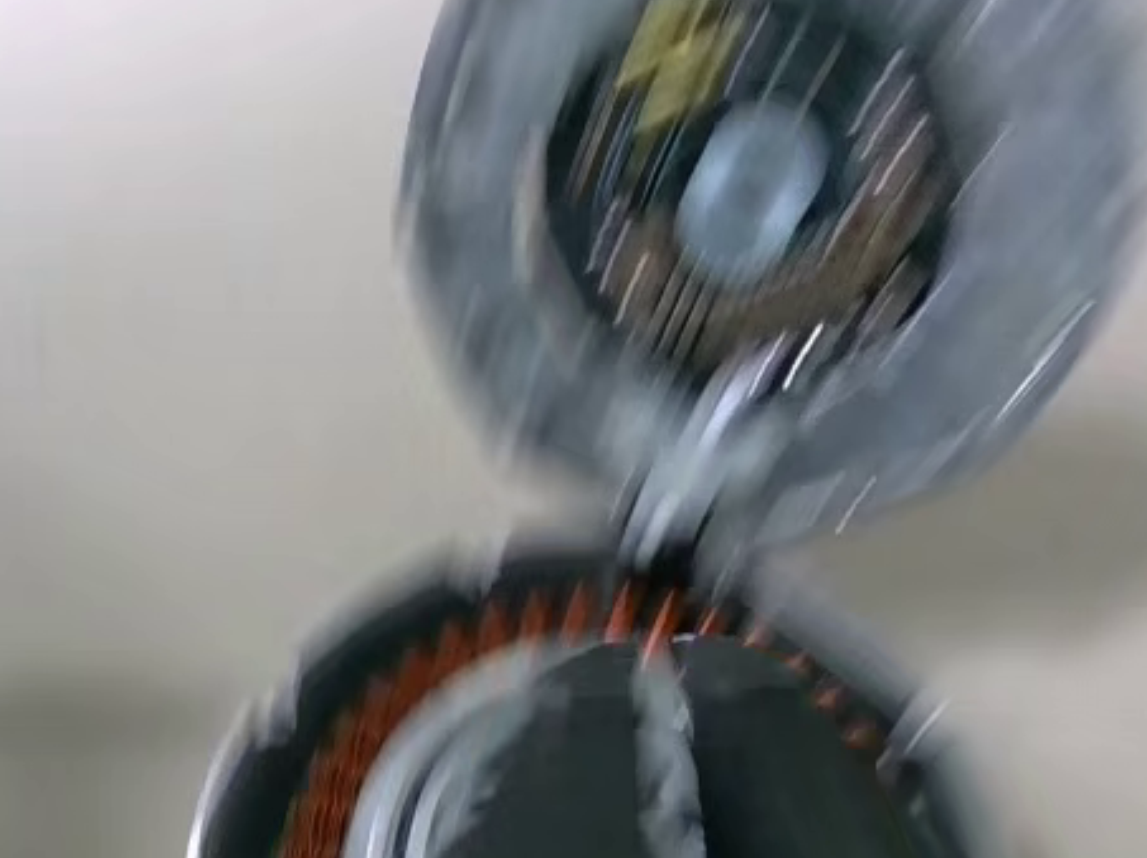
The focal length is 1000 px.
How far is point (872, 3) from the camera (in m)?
0.11
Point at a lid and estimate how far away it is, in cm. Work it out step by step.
Pixel: (768, 236)
Opposite edges: (411, 254), (1130, 254)
Apparent span = 1130 - 411 = 719 px
True span ≈ 8.6 cm
Depth = focal length * true span / apparent span = 1000 * 8.6 / 719 = 12.0 cm
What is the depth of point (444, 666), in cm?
12.4
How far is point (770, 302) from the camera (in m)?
0.12
